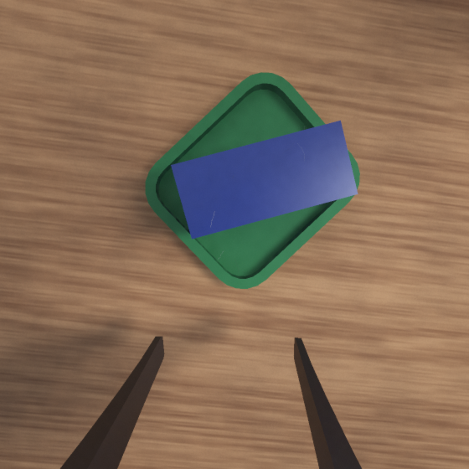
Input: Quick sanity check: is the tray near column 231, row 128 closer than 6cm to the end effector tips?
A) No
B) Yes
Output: A)
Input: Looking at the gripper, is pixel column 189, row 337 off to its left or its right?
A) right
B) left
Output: B)
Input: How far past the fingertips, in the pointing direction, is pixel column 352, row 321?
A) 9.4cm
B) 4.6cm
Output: B)
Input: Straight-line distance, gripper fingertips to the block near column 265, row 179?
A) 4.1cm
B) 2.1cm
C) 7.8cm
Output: C)
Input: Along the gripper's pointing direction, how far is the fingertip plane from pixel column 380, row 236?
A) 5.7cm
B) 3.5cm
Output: A)
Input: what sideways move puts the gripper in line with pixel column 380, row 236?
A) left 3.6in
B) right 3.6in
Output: B)
